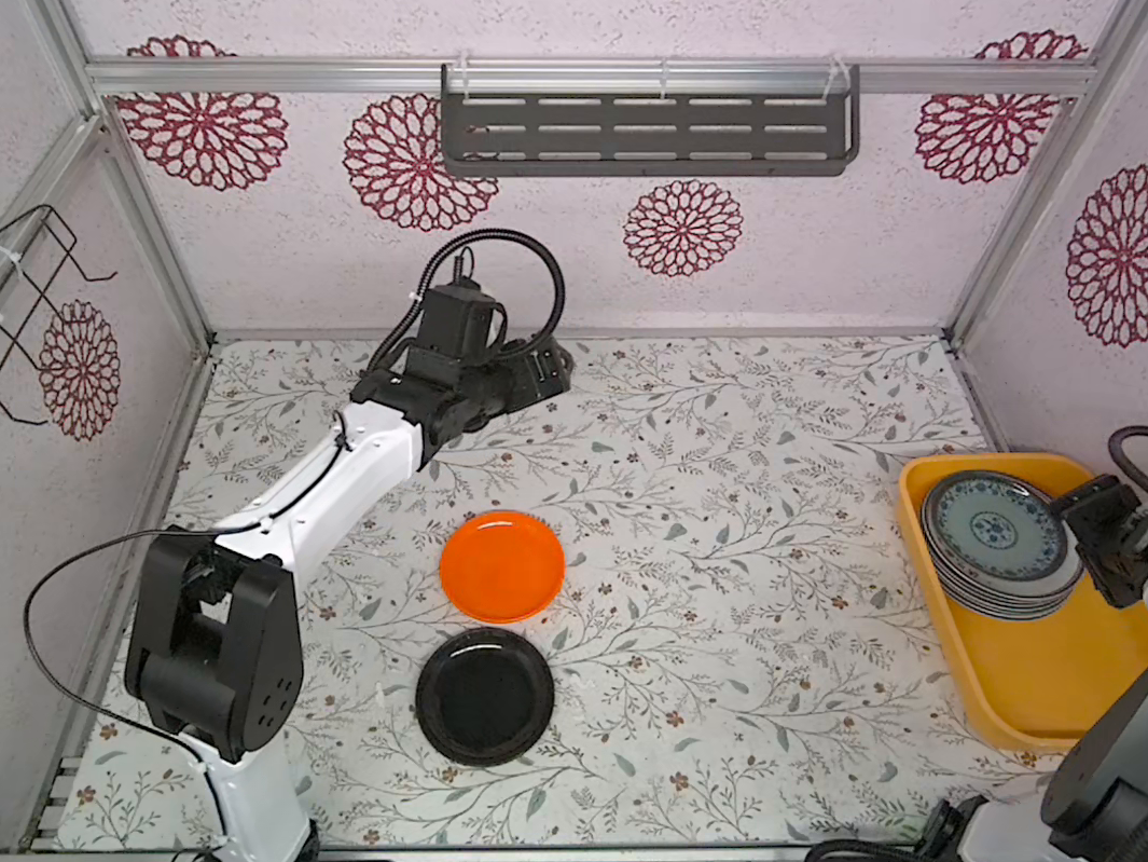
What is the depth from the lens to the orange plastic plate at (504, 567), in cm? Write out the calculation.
True size ~ 15.0 cm
Edges: (461, 524), (546, 610)
Apparent size = sqrt((546 - 461)**2 + (610 - 524)**2) = 121 px
Focal length ~ 800 px
Depth = focal length * true size / apparent size = 800 * 15.0 / 121 = 99.2 cm
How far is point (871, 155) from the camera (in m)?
1.06
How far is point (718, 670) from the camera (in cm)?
91.0
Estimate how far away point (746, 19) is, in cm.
92.6
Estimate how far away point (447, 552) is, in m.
0.99
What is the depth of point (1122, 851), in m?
0.45
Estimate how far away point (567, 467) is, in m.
1.09
